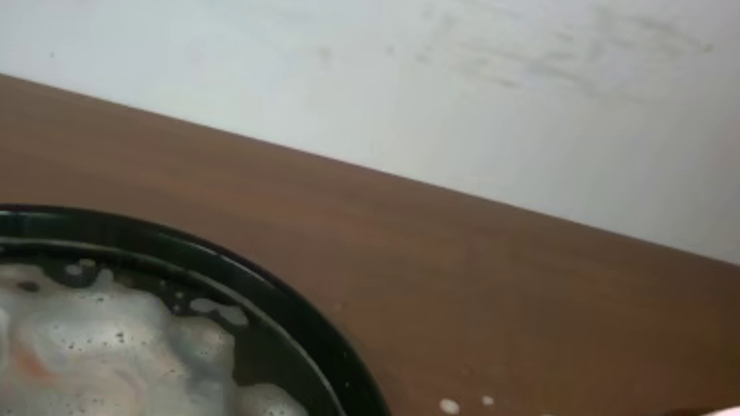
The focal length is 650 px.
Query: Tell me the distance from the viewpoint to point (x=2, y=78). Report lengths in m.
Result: The camera is 0.613 m from point (x=2, y=78).
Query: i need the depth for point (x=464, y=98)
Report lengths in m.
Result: Somewhere near 0.600 m.
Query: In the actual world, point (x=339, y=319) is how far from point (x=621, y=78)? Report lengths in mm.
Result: They're about 344 mm apart.
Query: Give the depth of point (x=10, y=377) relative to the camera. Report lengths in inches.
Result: It's 11.7 in away.
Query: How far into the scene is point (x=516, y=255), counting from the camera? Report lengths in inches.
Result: 21.6 in.
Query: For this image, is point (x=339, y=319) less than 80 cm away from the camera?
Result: Yes
